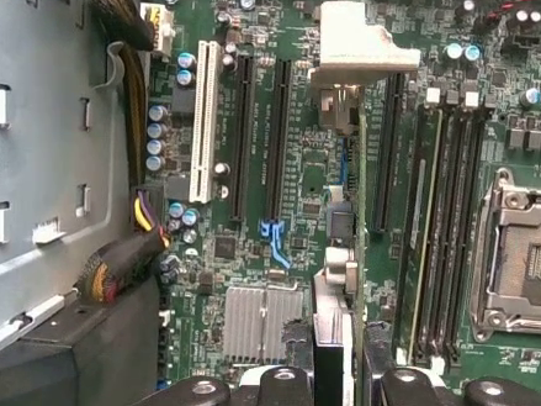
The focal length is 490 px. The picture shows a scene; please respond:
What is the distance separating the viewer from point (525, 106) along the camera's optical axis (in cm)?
25.9

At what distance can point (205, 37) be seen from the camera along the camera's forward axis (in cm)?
26.9

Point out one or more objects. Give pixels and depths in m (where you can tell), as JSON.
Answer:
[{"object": "gpu", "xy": [333, 390]}, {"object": "motherboard", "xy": [285, 267], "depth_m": 0.282}]

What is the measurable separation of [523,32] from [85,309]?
0.26 metres

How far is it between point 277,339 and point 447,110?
16.0 cm

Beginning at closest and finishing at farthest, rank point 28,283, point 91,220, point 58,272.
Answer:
point 28,283 → point 58,272 → point 91,220

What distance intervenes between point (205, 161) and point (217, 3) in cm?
8.7

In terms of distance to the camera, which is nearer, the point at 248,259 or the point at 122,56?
the point at 122,56

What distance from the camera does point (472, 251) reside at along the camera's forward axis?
27.1cm

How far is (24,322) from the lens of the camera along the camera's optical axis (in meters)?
0.18

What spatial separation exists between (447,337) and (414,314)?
0.147 ft

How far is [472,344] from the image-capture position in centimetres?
28.0

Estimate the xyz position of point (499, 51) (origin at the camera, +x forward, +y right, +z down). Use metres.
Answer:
(0.257, 0.127, -0.084)

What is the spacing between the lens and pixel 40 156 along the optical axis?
0.615ft

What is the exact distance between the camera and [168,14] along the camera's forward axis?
25.7 cm

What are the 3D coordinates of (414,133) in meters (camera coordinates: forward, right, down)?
(0.265, 0.081, -0.039)

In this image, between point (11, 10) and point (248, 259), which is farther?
point (248, 259)

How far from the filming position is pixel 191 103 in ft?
0.88
